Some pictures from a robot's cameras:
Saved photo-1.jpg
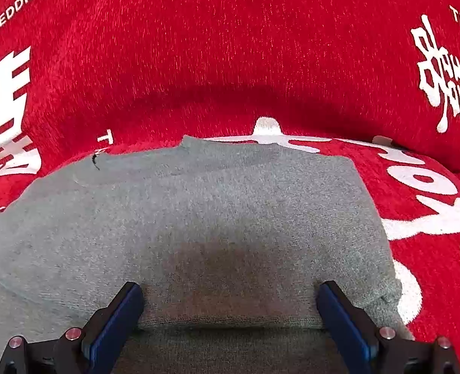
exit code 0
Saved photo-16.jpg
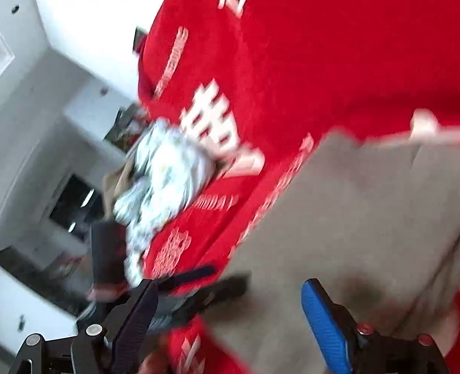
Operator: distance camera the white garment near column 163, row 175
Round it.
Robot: Estimated at 0.83 m.
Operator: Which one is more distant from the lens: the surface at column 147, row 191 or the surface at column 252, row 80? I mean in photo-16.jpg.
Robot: The surface at column 147, row 191 is further away.
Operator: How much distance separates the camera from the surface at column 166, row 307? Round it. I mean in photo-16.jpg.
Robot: It's roughly 0.17 m from the lens.
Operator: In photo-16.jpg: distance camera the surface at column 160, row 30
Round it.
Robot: The camera is 0.54 m from the surface at column 160, row 30.
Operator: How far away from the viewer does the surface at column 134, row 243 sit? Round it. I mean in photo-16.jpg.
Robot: 0.87 m from the camera.
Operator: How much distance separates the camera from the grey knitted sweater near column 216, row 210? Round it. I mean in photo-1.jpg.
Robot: Maybe 0.16 m.
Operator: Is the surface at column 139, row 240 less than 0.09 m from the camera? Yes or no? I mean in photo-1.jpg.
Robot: no
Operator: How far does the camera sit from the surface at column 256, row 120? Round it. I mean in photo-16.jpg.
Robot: The depth is 0.49 m.
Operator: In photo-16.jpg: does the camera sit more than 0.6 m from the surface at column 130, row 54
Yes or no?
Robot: yes
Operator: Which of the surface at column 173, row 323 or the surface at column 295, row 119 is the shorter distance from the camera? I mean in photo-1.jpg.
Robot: That's the surface at column 173, row 323.
